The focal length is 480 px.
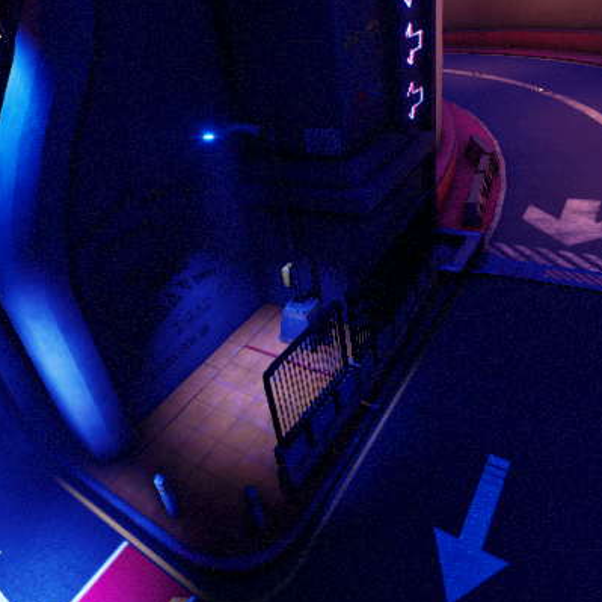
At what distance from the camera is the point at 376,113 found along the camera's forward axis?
11793 millimetres

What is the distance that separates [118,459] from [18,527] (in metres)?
2.27

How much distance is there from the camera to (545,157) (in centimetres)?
2114

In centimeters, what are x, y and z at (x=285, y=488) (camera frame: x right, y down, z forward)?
(-37, 352, 959)

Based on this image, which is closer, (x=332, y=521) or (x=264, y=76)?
(x=332, y=521)

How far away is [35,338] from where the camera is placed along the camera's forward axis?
8.54 metres

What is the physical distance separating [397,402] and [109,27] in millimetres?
9719

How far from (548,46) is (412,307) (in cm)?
3415

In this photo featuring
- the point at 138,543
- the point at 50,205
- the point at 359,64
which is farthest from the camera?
the point at 359,64

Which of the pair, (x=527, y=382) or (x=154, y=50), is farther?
(x=527, y=382)

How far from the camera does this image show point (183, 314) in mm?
11745

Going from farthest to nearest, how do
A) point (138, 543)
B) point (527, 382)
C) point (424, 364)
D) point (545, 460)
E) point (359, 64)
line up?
1. point (424, 364)
2. point (527, 382)
3. point (359, 64)
4. point (545, 460)
5. point (138, 543)

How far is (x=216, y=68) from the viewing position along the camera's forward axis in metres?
10.9

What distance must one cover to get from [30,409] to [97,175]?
5.60 m

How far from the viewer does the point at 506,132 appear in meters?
24.4

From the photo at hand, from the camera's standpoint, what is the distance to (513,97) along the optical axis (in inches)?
1139

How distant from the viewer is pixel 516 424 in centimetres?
1050

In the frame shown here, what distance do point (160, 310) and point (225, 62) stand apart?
20.2ft

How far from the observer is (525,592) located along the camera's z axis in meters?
8.07

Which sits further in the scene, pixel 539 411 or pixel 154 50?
pixel 539 411

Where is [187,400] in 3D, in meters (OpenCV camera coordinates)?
(-2.83, 2.39, 11.74)

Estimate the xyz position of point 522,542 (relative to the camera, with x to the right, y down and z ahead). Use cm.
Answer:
(345, 381, 866)

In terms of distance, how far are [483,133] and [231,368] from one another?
18.7 meters
